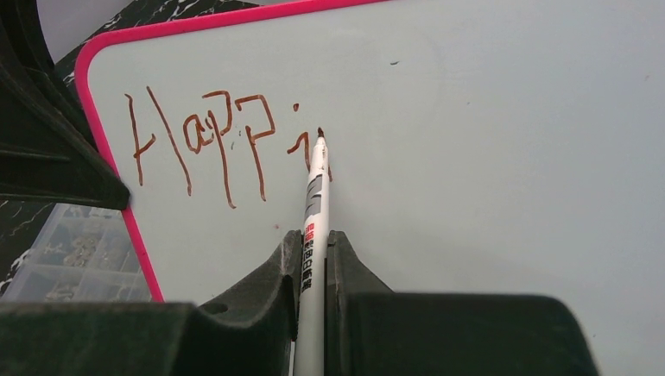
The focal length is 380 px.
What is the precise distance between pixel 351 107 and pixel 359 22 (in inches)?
1.55

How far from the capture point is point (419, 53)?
0.592ft

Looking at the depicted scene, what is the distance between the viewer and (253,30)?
0.585 feet

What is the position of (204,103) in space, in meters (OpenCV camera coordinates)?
(-0.065, -0.043, 0.189)

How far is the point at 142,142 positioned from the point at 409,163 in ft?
0.46

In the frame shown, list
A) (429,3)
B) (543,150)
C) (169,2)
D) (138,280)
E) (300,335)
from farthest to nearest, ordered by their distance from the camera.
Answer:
(169,2)
(138,280)
(543,150)
(429,3)
(300,335)

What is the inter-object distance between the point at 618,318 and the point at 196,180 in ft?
0.88

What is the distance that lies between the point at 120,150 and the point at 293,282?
15.0 cm

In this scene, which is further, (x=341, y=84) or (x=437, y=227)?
(x=437, y=227)

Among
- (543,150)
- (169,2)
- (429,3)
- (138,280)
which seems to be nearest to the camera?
(429,3)

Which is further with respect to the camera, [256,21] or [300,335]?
[256,21]

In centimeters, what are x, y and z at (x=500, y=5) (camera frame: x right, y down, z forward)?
(7.8, -8.5, 17.3)

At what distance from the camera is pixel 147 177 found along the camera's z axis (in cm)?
20.3

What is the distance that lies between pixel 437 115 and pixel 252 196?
0.11m

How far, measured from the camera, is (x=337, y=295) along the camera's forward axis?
0.262ft

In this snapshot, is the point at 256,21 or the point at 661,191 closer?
the point at 256,21

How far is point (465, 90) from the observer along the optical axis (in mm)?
186

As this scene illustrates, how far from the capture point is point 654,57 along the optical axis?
0.18 meters

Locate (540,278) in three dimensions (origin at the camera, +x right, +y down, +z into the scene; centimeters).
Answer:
(12.3, 5.4, 21.9)

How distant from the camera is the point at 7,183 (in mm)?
185

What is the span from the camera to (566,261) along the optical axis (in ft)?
0.70

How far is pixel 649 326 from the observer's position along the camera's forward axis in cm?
23.0

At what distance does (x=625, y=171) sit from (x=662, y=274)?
0.244 ft
